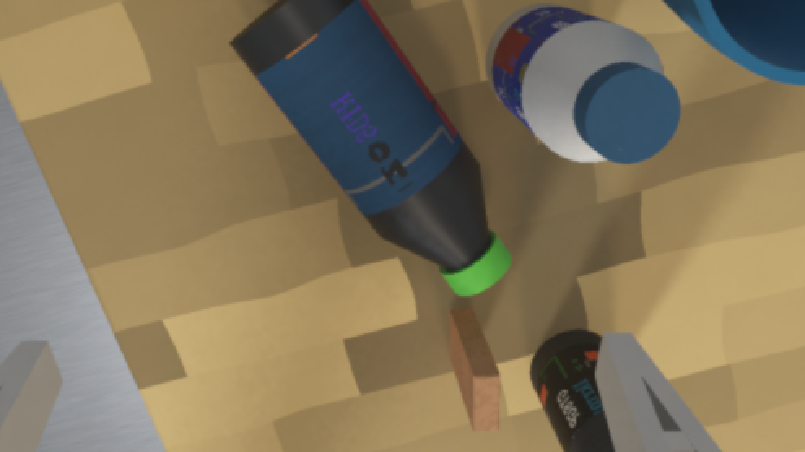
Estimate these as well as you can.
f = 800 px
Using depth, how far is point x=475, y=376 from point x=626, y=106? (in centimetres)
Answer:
13.7 centimeters.
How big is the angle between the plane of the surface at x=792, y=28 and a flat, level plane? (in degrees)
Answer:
79°.
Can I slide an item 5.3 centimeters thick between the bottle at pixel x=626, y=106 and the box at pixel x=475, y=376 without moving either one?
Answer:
Yes.
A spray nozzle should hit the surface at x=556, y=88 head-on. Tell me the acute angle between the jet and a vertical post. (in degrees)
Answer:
63°.
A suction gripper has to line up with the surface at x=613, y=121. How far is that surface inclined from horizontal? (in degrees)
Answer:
0°.
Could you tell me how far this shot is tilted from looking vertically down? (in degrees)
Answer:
21°.
